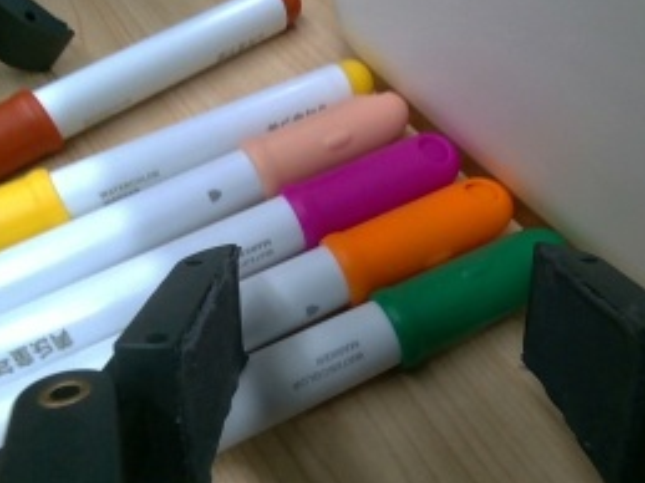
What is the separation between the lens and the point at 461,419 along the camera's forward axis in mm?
112

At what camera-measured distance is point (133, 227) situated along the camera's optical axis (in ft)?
0.41

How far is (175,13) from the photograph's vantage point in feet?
0.63

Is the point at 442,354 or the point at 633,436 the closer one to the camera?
the point at 633,436

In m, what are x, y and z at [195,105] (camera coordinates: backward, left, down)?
(-0.165, 0.038, -0.041)

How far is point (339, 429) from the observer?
111 mm

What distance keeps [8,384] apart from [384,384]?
7.5 centimetres

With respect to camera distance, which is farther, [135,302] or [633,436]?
[135,302]

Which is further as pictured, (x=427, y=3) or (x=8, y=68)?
(x=8, y=68)

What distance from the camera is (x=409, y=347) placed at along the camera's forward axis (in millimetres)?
108

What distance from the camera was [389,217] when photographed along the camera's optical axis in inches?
4.86

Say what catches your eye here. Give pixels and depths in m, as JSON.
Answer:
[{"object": "green marker", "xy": [397, 324], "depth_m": 0.108}, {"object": "white bin", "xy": [618, 108], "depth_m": 0.093}]

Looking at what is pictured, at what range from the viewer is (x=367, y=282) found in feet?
0.38

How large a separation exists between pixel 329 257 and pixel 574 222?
0.05 metres

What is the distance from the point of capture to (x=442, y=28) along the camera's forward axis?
4.77 inches

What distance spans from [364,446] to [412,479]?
0.01 metres

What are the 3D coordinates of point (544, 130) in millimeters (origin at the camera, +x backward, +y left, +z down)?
(-110, -46, -23)

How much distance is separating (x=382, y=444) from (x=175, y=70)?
4.72 inches
